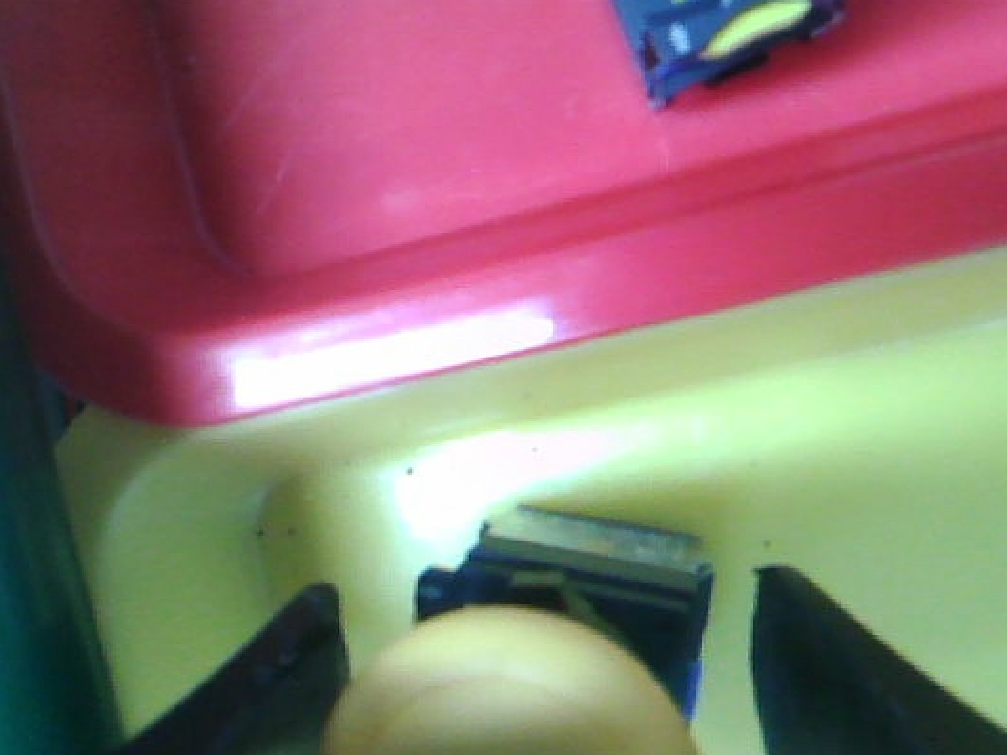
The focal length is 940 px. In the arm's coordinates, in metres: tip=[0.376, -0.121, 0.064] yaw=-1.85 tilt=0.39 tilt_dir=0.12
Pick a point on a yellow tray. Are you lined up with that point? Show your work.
Yellow tray: pixel (925, 435)
Spot straight below the gripper: (565, 651)
Error right in the picture ≈ 0.053 m
Error up in the picture ≈ 0.023 m
Picture right, in the arm's axes = (cos(yaw), sin(yaw)) = (cos(-1.85), sin(-1.85)) = (-0.276, -0.961)
Picture up, in the arm's axes = (-sin(yaw), cos(yaw)) = (0.961, -0.276)
Move = error right * picture right + error up * picture up = 0.053 * (-0.276, -0.961) + 0.023 * (0.961, -0.276) = (0.007, -0.057) m
Goal = tip + move = (0.376, -0.121) + (0.007, -0.057) = (0.383, -0.178) m
Distance to move = sqrt(0.007^2 + (-0.057)^2) = 0.057 m
Lined up (within 0.02 m)? 0.057 >= 0.02, so no
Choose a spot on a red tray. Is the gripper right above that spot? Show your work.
Red tray: pixel (311, 178)
Spot straight below the gripper: (565, 651)
Error right in the picture ≈ -0.050 m
Error up in the picture ≈ 0.071 m
Picture right, in the arm's axes = (cos(yaw), sin(yaw)) = (cos(-1.85), sin(-1.85)) = (-0.276, -0.961)
Picture up, in the arm's axes = (-sin(yaw), cos(yaw)) = (0.961, -0.276)
Move = error right * picture right + error up * picture up = -0.050 * (-0.276, -0.961) + 0.071 * (0.961, -0.276) = (0.082, 0.028) m
Goal = tip + move = (0.376, -0.121) + (0.082, 0.028) = (0.458, -0.093) m
Distance to move = sqrt(0.082^2 + 0.028^2) = 0.087 m
Lined up (within 0.02 m)? 0.087 >= 0.02, so no
